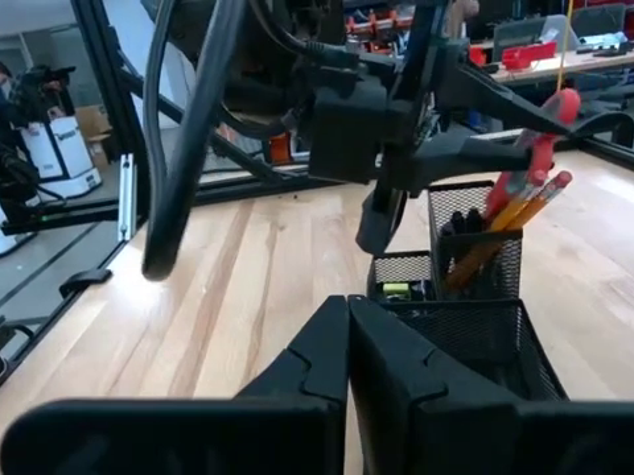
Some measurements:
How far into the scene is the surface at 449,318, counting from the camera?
Approximately 0.293 m.
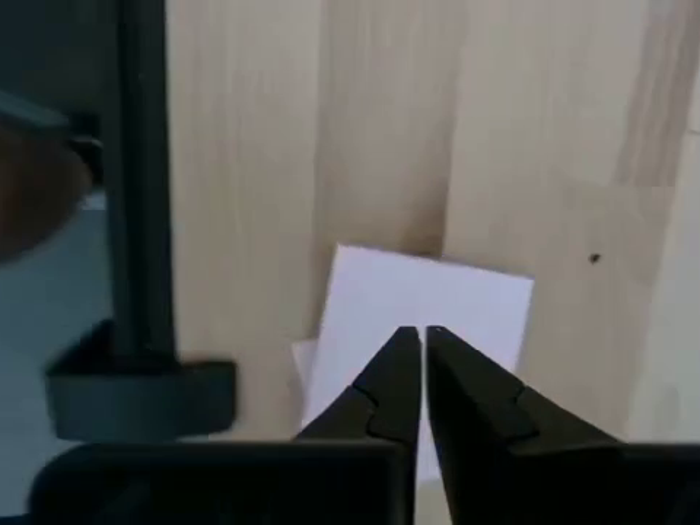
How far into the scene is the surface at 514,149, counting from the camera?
Approximately 0.171 m.
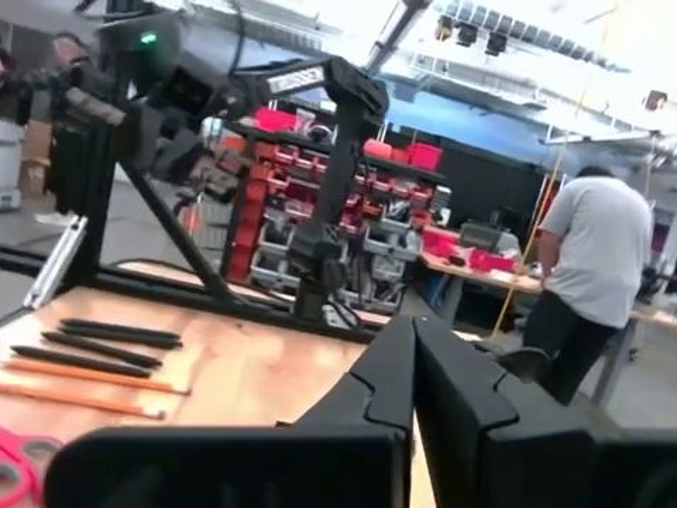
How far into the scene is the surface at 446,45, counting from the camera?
Approximately 4.109 m.
